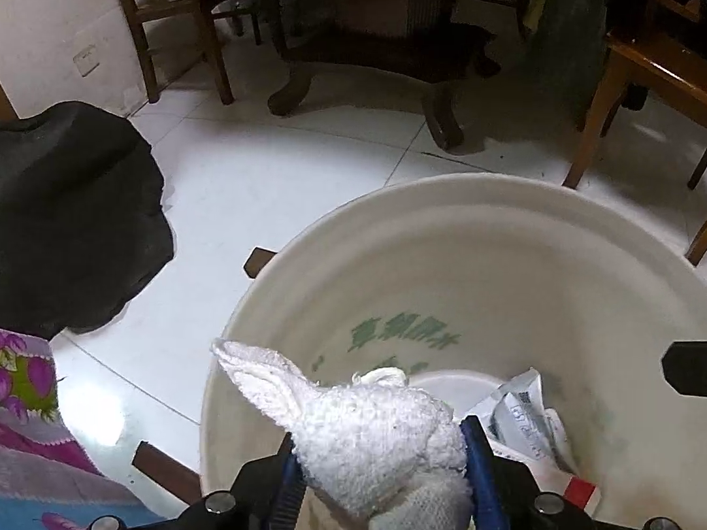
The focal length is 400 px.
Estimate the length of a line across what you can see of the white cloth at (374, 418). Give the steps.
Real size ≈ 3.5 cm
Endpoints: (304, 471), (416, 387)
Size in the image = √((416 − 304)² + (471 − 387)²) = 140 px
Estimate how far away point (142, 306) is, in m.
0.733
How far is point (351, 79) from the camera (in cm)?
113.3
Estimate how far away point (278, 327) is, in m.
0.175
